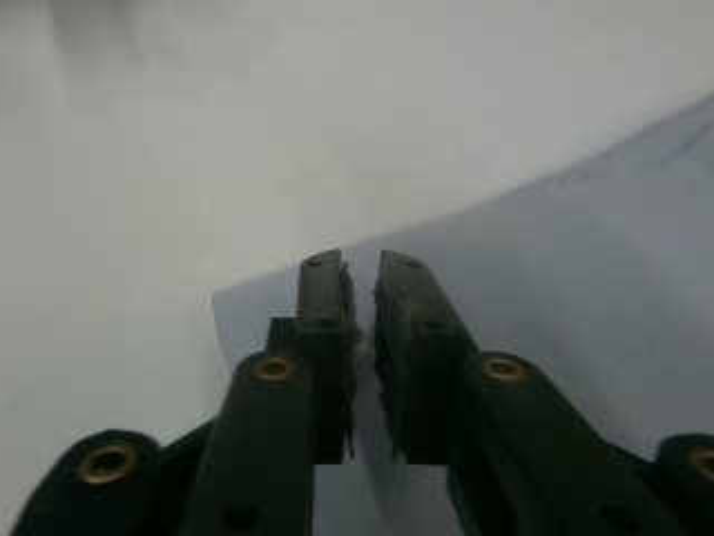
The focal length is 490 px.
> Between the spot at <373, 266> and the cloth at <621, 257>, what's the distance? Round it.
Close to 9 centimeters.
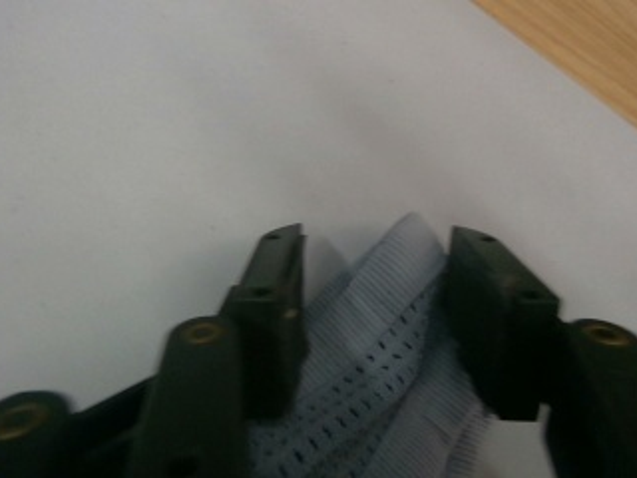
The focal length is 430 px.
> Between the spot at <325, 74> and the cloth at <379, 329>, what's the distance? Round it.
Close to 8 centimeters.
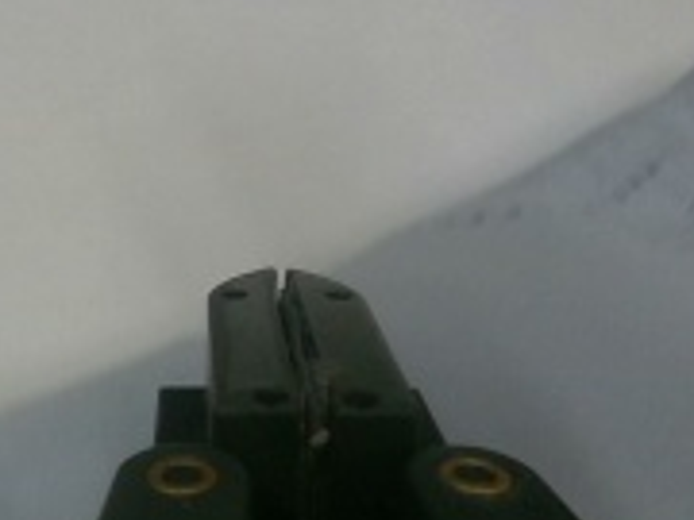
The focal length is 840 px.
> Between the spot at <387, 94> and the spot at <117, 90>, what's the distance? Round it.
Close to 7 centimeters.
